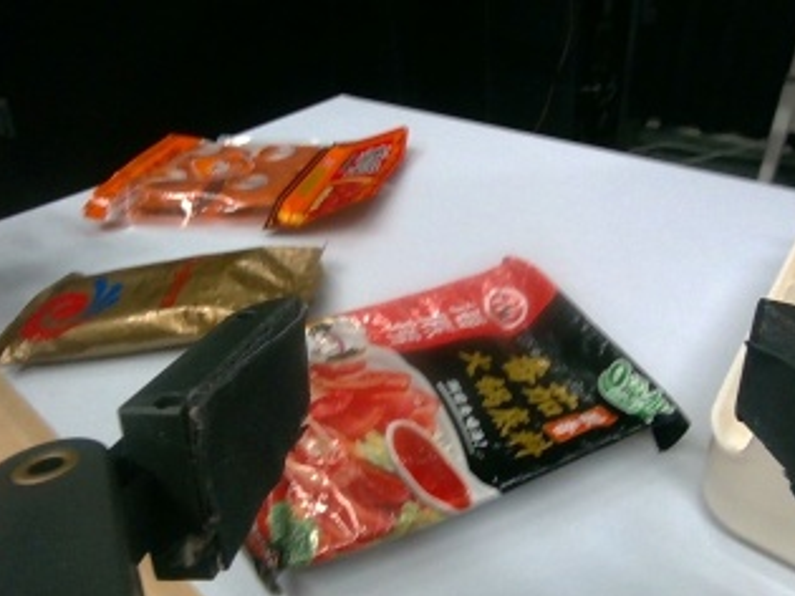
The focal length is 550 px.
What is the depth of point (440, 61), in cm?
159.7
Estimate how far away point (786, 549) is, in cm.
20.5
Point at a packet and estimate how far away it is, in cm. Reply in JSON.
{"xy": [140, 309], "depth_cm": 33.5}
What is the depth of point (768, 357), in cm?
8.1
